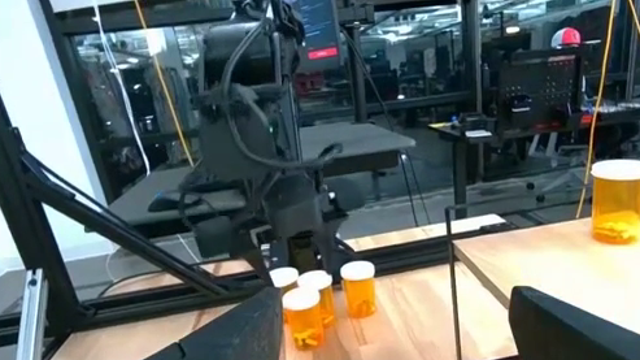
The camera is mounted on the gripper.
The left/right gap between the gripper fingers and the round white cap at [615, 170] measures 22 cm right.
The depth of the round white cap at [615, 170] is 39 cm.
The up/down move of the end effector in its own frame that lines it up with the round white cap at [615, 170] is 3 cm down.
